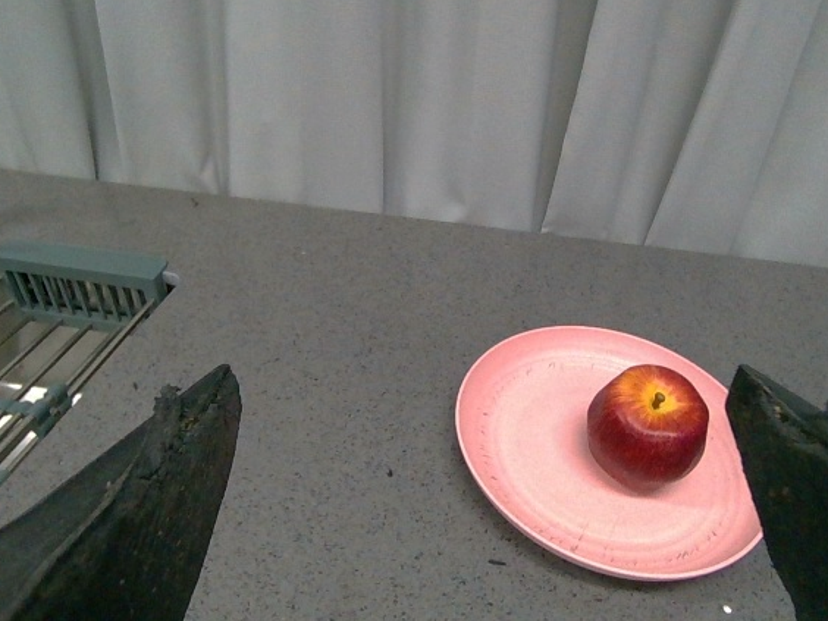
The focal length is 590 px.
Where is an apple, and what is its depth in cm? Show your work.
Position in the image: (648, 419)
Edges: (605, 470), (690, 385)
Size in pixels = sqrt((690 - 605)**2 + (470 - 385)**2) = 120 px
Real size ~ 8.2 cm
Depth = focal length * real size / size in pixels = 590 * 8.2 / 120 = 40.3 cm
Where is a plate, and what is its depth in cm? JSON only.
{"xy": [527, 392], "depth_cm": 48.5}
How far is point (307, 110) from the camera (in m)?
0.689
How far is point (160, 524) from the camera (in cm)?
7.4
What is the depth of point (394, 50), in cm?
64.6
